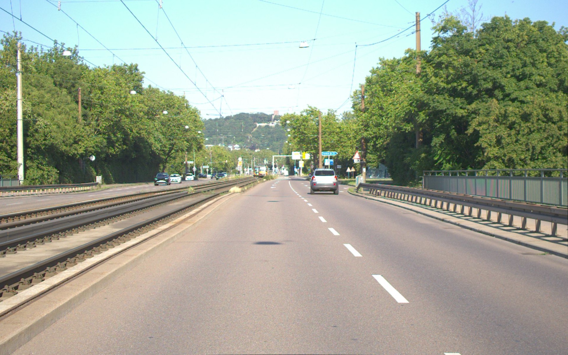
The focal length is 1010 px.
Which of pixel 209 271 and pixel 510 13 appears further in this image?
pixel 510 13

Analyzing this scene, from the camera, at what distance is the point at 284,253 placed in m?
17.6

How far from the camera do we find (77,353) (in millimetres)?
8331

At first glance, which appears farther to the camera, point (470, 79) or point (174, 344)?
point (470, 79)

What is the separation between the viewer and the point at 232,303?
1120 centimetres

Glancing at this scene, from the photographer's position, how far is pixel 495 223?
85.9 ft

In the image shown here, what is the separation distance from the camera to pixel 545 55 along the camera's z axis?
58.1m

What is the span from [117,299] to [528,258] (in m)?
8.42

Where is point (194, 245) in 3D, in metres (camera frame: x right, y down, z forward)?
(-1.64, 1.35, 19.06)

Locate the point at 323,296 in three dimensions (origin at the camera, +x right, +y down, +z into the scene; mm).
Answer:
(491, 1435, 11942)

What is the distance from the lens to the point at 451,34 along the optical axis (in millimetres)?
62242

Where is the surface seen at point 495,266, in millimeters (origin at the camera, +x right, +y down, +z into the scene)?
(3309, 1424, 15735)

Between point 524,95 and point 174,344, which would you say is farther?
point 524,95

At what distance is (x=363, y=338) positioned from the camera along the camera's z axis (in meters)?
9.09

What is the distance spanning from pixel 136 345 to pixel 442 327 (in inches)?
117

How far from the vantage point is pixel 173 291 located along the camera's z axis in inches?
478

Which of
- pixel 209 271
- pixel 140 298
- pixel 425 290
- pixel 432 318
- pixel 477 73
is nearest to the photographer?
pixel 432 318

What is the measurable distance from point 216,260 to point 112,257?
2.01 m

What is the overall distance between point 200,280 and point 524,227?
13.0m

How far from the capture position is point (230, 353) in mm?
8380

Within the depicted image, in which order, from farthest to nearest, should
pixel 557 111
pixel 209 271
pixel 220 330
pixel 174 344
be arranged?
pixel 557 111 → pixel 209 271 → pixel 220 330 → pixel 174 344

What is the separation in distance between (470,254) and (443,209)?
1589cm

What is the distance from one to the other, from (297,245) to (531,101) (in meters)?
40.8
